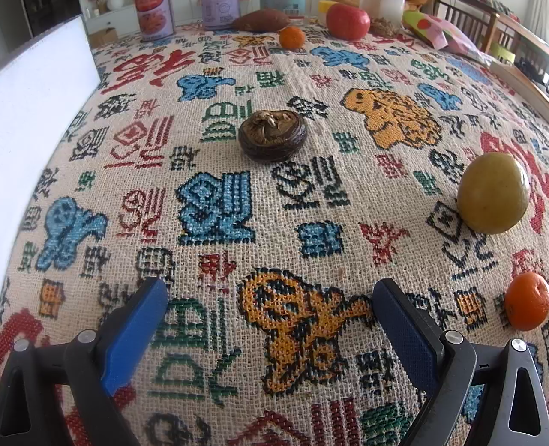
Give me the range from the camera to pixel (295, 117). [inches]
The camera is 5.9in from pixel (295, 117).
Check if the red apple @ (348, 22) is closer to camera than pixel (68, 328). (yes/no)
no
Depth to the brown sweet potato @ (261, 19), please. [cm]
It's about 30.4cm away.
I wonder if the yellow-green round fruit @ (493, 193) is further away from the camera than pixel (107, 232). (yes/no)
no
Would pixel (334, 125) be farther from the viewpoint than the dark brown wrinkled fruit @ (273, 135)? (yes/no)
yes
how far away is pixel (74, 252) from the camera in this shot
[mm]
Looks like 122mm.
